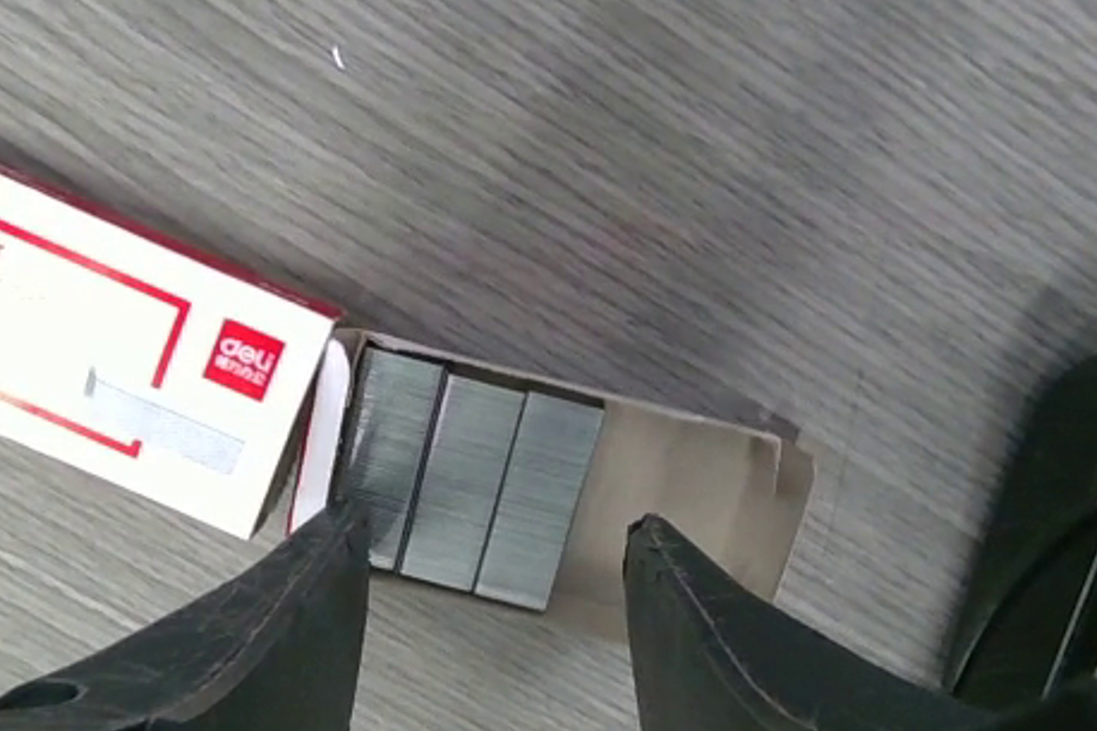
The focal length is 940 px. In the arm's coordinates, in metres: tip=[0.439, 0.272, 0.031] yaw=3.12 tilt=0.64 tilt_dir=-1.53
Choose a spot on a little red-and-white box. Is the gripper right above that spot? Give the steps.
Little red-and-white box: pixel (25, 310)
Where the gripper would land: (494, 526)
Error right in the picture ≈ -0.071 m
Error up in the picture ≈ 0.034 m
Picture right, in the arm's axes = (cos(yaw), sin(yaw)) = (cos(3.12), sin(3.12)) = (-1.000, 0.022)
Picture up, in the arm's axes = (-sin(yaw), cos(yaw)) = (-0.022, -1.000)
Move = error right · picture right + error up · picture up = -0.071 · (-1.000, 0.022) + 0.034 · (-0.022, -1.000) = (0.070, -0.036) m
New position = tip + move = (0.439, 0.272) + (0.070, -0.036) = (0.509, 0.236) m
Distance to move = √(0.070² + (-0.036)²) = 0.079 m
Lined up (within 0.02 m)? 0.079 ≥ 0.02, so no
